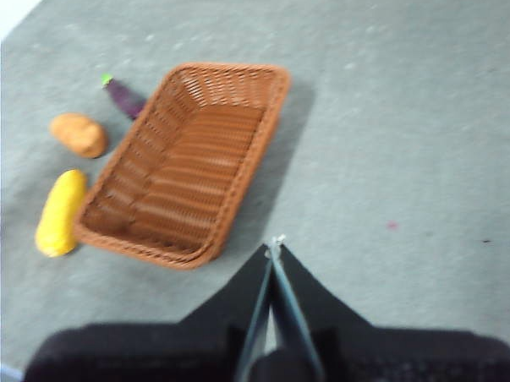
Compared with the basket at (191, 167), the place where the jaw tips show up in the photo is lower.
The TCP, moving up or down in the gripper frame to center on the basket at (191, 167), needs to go 103 mm down.
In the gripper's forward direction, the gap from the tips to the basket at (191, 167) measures 375 mm.
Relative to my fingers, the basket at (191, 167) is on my left.
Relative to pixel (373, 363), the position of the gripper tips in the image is higher.
